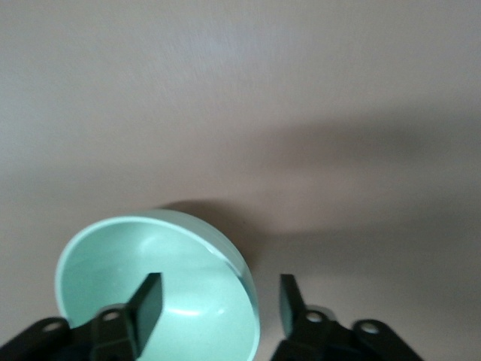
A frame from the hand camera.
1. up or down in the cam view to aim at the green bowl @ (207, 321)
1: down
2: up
1: down
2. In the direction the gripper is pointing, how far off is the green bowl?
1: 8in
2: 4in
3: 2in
3: 2in
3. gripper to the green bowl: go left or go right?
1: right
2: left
2: left
